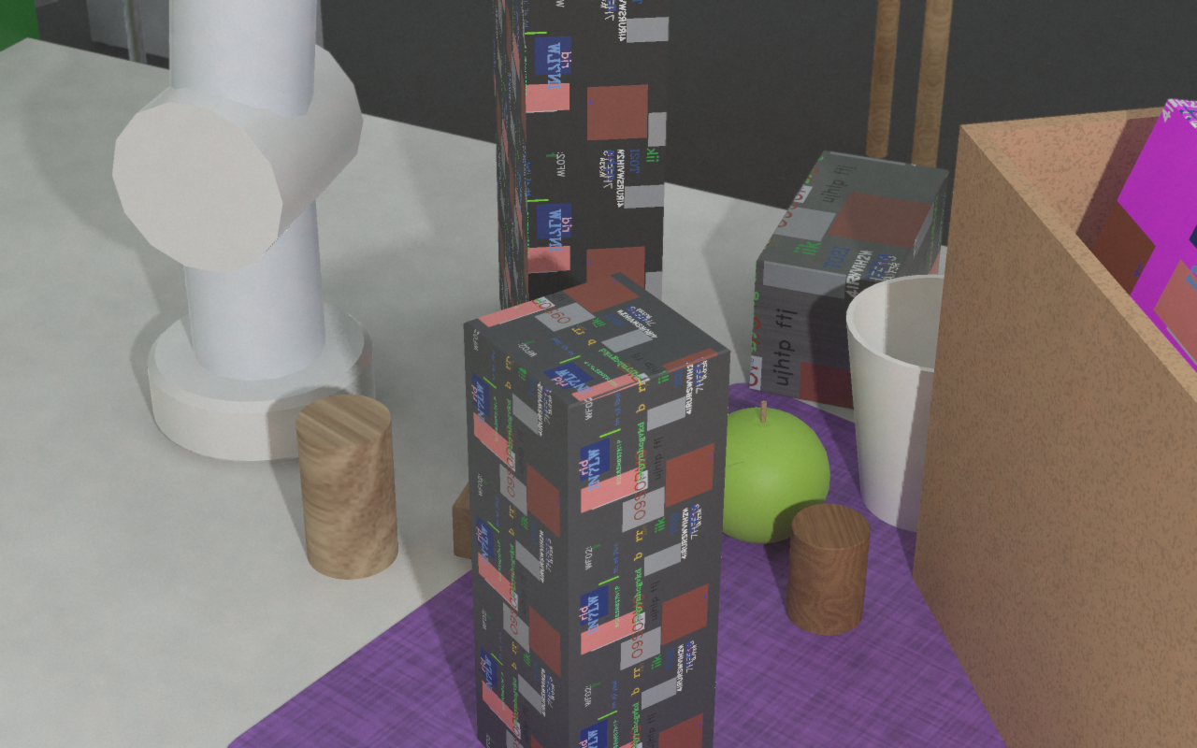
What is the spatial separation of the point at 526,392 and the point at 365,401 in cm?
22.4

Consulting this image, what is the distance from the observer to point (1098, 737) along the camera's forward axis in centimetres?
73.6

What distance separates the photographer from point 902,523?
3.114 feet

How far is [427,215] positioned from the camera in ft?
3.988

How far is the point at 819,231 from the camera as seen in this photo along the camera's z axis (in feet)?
3.405

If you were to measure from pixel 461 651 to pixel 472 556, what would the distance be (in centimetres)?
10.8

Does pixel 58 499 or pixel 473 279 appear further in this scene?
pixel 473 279

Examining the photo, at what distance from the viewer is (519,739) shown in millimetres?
793

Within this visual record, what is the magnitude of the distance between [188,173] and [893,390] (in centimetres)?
32.7

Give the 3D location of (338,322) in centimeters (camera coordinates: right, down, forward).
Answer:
(-13.1, -2.6, 104.1)

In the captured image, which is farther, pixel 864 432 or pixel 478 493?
pixel 864 432

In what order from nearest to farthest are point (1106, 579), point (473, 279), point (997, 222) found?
point (1106, 579), point (997, 222), point (473, 279)

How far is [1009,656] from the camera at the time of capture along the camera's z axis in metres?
0.814

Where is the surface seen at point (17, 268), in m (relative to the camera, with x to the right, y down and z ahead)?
(-0.324, -0.059, 1.158)

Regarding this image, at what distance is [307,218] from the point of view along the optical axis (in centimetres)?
97.1

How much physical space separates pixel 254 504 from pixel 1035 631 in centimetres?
37.5

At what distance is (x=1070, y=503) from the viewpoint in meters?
0.739
